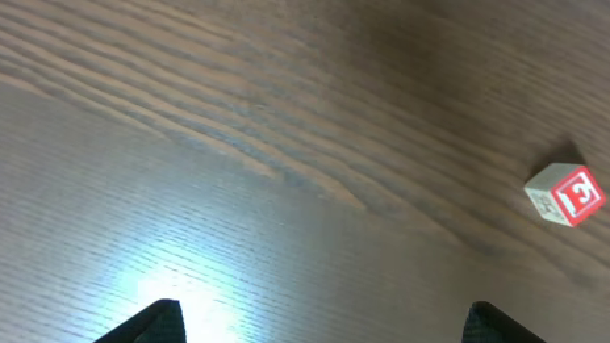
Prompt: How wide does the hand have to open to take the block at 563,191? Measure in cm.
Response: 4.0 centimeters.

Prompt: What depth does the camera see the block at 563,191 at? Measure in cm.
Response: 27.3 centimeters.

